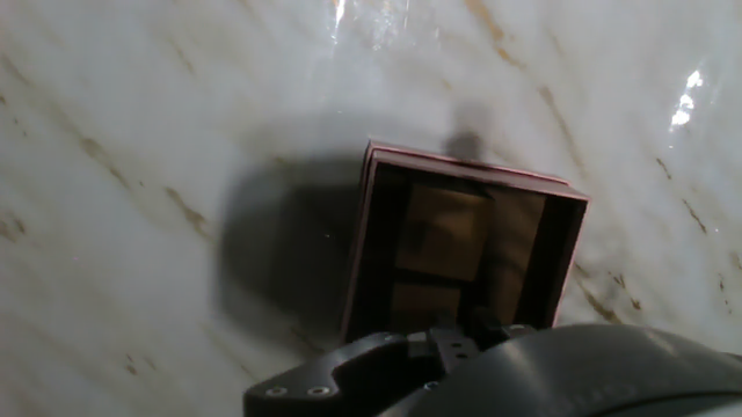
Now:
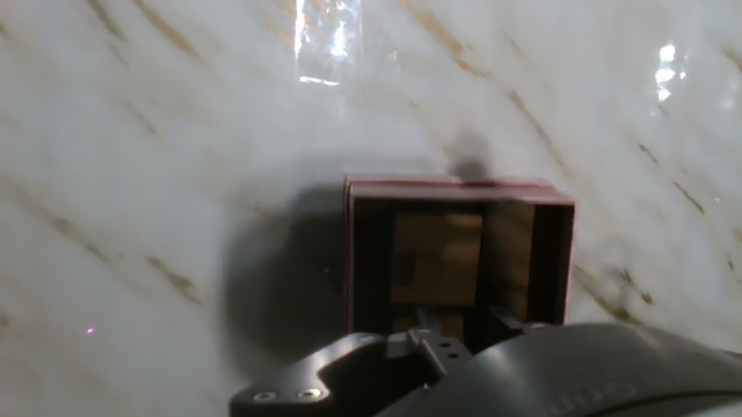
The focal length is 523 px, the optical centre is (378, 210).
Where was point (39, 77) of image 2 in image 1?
out of view
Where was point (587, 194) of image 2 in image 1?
[598, 196]
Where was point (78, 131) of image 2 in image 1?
[118, 56]
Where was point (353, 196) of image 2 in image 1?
[375, 159]
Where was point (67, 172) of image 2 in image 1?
[102, 94]
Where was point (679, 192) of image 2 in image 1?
[686, 210]
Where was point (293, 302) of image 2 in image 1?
[299, 256]
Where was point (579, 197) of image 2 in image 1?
[591, 197]
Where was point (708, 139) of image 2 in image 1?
[723, 163]
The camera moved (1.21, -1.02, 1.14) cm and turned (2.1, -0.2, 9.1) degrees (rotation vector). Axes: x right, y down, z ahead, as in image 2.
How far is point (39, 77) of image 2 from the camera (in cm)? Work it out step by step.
In image 1: out of view, so can't triangulate
Depth ≈ 36.3 cm
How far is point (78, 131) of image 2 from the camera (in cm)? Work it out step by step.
In image 1: (118, 56)
Lens distortion: small
Without the rotation = (118, 56) rotated by (-2.1, 0.2, -9.1) degrees = (103, 119)
Parallax in x = 103 - 78 = 25 px
Pixels from centre = 103 - 378 = -275 px
Depth = (focal length × move right - pixels from centre × move ahead) / parallax = (523 × 1.21 - (-275) × 1.14) / 25 = (632.83 - (-313.5)) / 25 = 946.33 / 25 = 37.9 cm
